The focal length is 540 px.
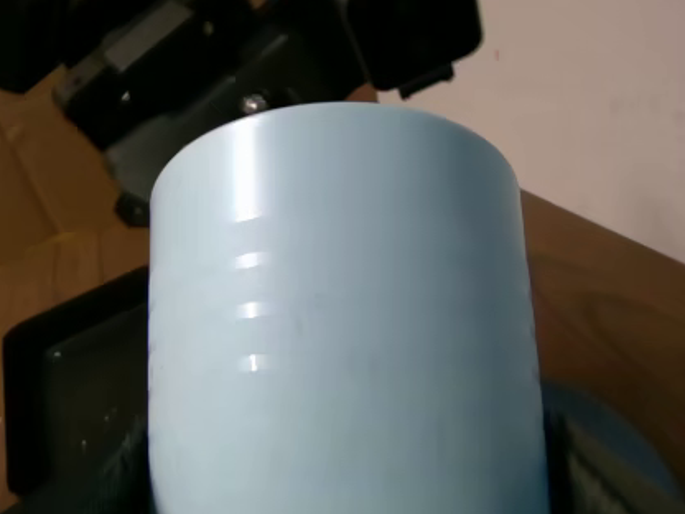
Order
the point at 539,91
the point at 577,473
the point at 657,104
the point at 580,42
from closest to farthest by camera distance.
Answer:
the point at 577,473, the point at 657,104, the point at 580,42, the point at 539,91

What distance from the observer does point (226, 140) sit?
0.09m

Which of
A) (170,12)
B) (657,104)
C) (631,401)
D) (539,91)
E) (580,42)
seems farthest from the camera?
(539,91)

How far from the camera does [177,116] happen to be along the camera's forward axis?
0.516ft

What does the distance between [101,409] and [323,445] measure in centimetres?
50.9

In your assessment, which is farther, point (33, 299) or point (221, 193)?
point (33, 299)

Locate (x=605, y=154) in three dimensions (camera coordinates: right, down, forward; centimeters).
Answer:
(27.2, -10.7, 55.6)

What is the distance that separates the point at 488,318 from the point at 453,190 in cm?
2.0

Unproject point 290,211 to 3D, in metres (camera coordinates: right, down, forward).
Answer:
(-0.008, -0.007, 0.078)

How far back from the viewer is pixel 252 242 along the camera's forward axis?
0.08 meters

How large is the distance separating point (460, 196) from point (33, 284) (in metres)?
0.83

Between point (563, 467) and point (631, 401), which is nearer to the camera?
point (563, 467)

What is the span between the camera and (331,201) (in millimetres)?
78

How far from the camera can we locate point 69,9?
0.680 ft

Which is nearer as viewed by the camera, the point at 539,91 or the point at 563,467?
the point at 563,467

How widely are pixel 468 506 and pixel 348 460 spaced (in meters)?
0.02

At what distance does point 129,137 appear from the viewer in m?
0.16

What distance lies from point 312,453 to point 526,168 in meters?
0.68

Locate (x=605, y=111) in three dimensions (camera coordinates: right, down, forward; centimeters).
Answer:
(26.4, -14.6, 53.8)

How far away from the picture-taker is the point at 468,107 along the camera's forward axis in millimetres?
754

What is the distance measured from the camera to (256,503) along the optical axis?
69 millimetres

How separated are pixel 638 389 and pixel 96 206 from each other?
2.640ft

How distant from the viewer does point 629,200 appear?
548mm
